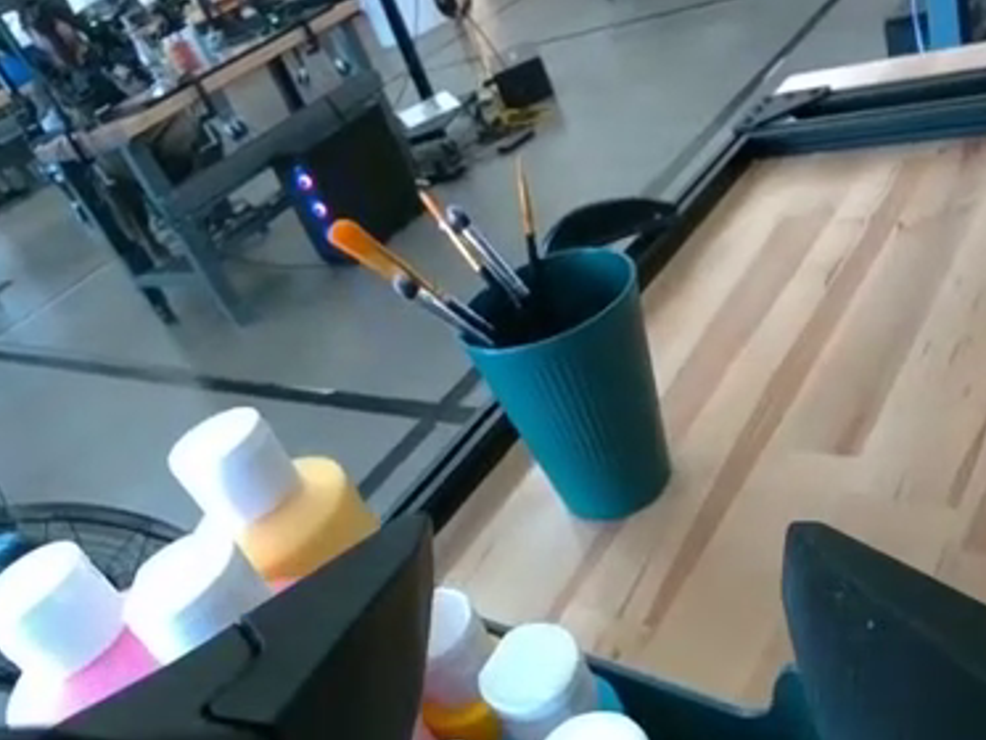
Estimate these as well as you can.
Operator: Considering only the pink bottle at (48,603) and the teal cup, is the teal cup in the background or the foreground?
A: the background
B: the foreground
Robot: A
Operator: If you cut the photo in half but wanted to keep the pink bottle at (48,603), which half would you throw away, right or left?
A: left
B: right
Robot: B
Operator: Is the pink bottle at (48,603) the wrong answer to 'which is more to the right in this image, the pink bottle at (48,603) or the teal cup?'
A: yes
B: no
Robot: A
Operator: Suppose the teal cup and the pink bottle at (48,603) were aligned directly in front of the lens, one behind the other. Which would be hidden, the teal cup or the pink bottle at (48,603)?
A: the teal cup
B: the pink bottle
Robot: A
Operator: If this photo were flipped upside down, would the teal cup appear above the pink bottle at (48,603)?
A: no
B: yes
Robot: A
